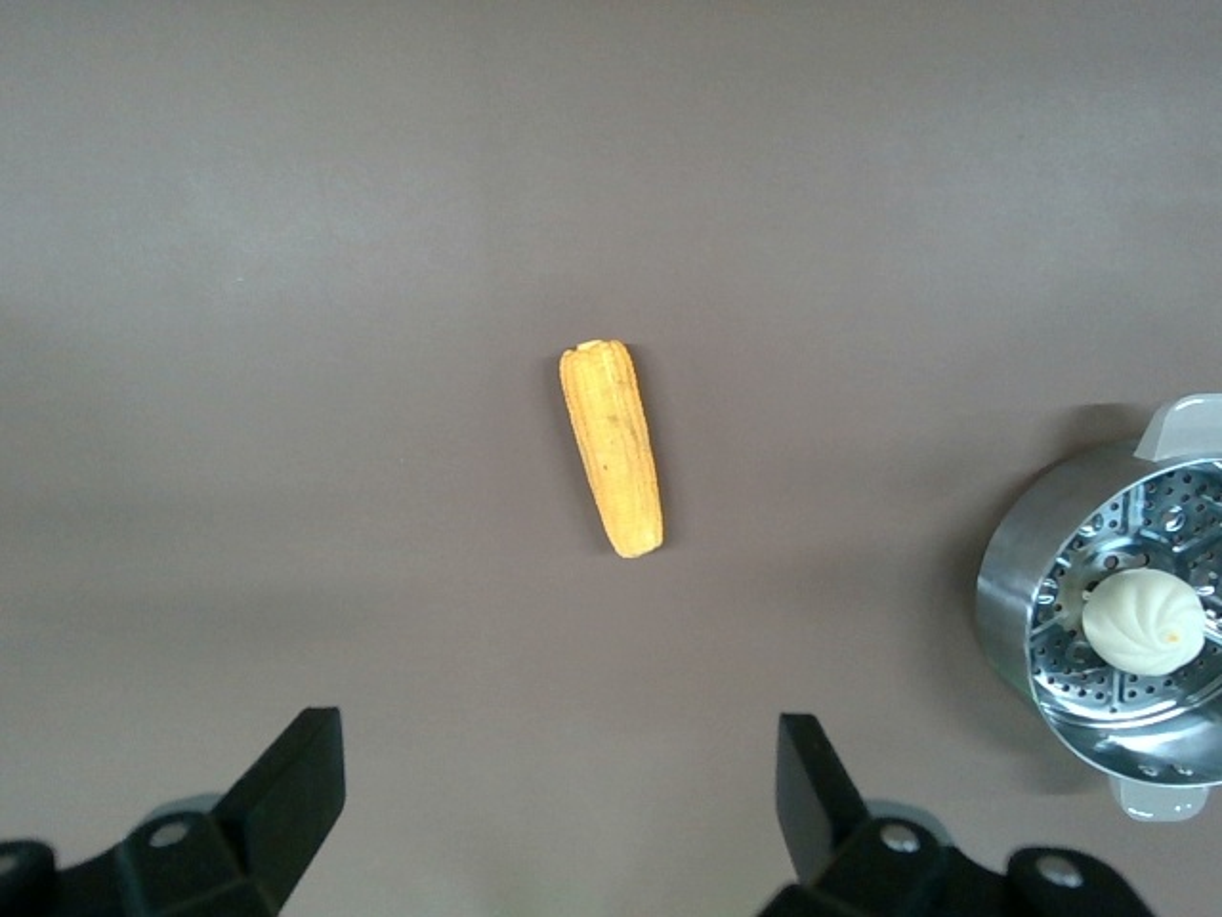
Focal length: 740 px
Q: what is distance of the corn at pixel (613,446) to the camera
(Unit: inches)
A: Close to 20.1 inches.
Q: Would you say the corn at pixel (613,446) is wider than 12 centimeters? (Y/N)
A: N
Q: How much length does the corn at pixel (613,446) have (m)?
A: I'd say 0.159 meters.
